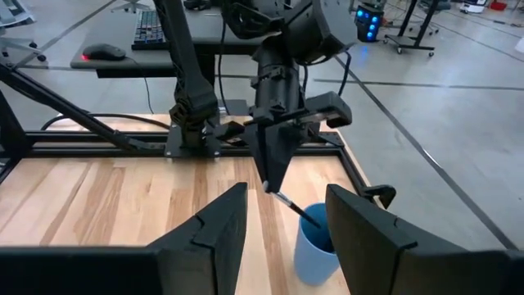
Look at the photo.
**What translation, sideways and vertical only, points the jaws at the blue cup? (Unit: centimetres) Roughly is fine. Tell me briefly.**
Shift 6 centimetres to the right and 22 centimetres down.

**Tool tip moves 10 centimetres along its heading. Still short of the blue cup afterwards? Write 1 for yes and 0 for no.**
1

